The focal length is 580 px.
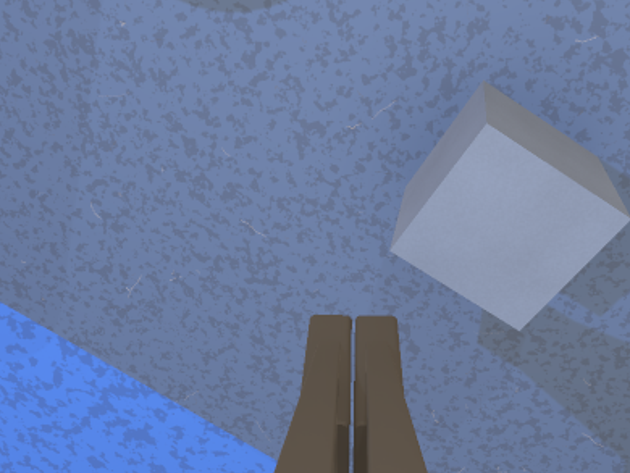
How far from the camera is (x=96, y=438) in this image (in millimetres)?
287

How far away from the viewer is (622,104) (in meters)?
0.158

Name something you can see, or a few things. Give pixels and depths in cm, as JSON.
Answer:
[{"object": "block", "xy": [506, 209], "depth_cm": 13.8}]

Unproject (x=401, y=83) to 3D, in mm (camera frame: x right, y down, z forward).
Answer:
(26, -46, 171)

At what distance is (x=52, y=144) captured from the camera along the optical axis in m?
0.211

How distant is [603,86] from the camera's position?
157 mm

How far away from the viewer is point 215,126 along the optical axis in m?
0.192

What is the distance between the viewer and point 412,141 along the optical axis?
0.586 feet

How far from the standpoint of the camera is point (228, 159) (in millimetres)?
197

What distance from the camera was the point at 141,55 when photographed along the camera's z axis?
0.613ft
